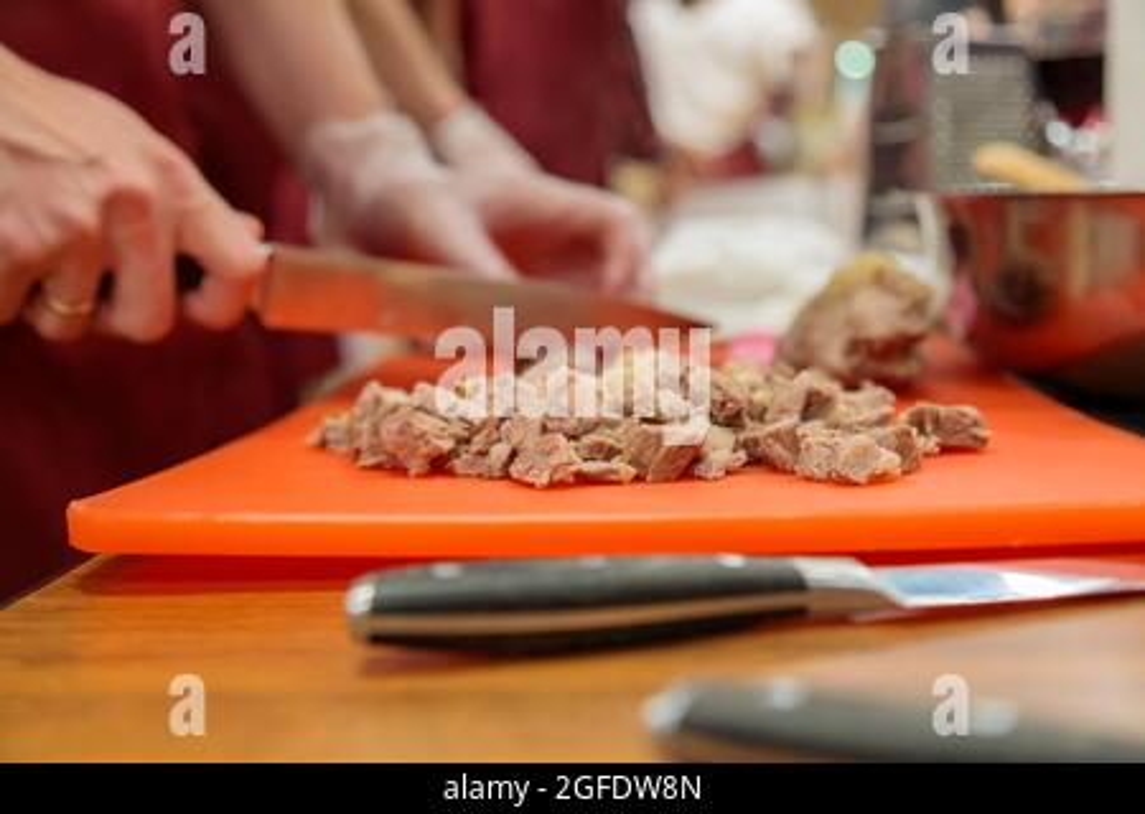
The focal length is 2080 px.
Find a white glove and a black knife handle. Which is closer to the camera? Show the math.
White glove: at (543, 209), depth ≈ 110.9 cm
Black knife handle: at (571, 601), depth ≈ 52.7 cm
Compare the depths: 52.7 < 110.9
Closer to the camera: black knife handle
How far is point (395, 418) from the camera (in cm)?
66.7
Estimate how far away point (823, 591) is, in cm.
54.6
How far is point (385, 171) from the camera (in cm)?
101.3
